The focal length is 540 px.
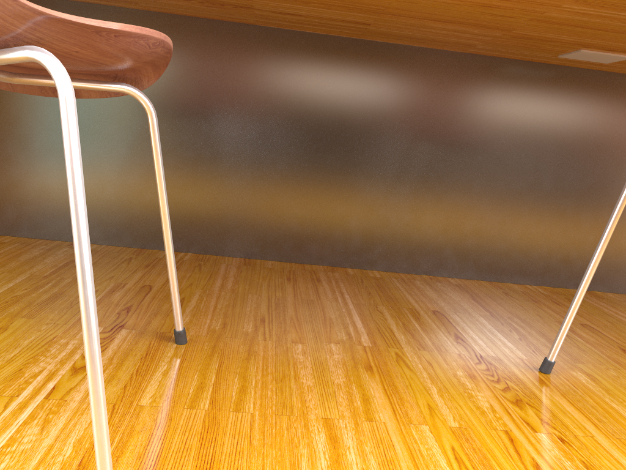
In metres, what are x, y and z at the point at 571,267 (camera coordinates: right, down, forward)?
(0.68, 0.08, 1.43)

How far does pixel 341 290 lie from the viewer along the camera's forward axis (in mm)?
1176

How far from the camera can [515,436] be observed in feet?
2.11

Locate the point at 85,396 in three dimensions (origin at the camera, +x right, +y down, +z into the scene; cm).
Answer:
(-26, 19, 62)

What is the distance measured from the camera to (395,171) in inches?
53.0

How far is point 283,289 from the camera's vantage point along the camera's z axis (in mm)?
1136

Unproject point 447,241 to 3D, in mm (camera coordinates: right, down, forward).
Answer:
(344, 16, 1391)

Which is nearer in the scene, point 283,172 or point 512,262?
point 283,172

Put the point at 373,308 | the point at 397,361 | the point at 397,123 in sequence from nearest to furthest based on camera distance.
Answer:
the point at 397,361 → the point at 373,308 → the point at 397,123

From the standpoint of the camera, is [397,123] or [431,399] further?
[397,123]

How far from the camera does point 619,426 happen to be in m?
0.70

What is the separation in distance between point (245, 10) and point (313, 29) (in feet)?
0.60

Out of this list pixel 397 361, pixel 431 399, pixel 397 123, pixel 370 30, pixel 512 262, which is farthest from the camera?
pixel 512 262

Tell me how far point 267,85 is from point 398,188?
0.40m

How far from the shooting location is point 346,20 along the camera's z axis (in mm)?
1102

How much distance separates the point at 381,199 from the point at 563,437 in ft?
2.59

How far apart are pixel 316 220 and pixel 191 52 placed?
49cm

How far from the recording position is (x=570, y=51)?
45.4 inches

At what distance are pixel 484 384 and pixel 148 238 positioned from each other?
0.88 m

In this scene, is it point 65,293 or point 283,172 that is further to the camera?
point 283,172

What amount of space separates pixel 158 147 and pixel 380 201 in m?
0.75

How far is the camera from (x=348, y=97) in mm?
1306

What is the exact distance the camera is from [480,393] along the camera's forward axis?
748 mm
